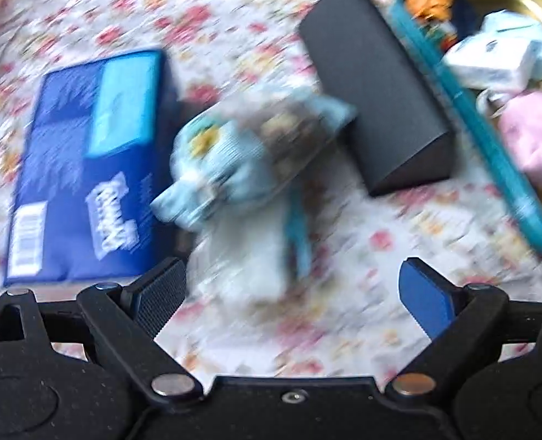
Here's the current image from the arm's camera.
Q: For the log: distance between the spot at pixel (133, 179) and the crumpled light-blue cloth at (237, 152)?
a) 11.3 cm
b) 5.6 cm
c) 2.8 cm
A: b
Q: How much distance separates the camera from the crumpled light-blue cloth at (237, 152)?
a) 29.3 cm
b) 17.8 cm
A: b
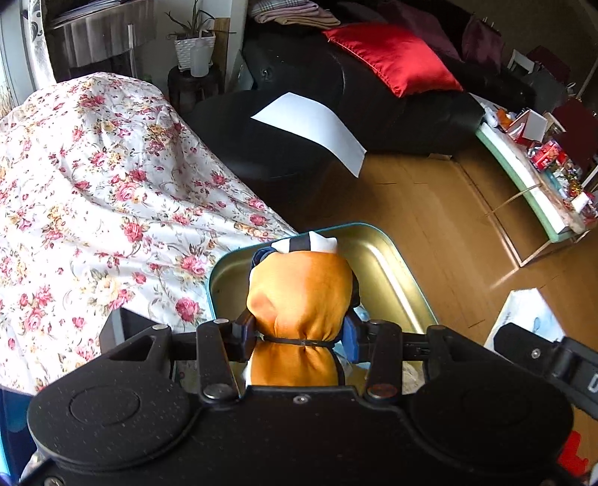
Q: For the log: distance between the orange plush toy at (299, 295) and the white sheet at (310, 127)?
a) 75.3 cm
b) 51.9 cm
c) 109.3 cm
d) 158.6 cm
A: b
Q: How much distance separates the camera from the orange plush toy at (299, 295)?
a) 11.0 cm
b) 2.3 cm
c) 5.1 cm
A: a
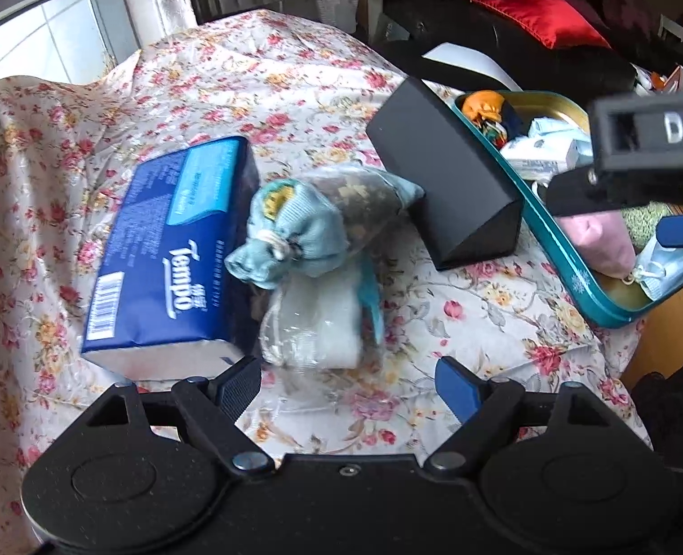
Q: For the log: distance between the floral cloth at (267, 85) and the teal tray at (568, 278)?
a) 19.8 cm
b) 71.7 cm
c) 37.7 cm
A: c
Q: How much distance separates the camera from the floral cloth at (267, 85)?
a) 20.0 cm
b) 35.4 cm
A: b
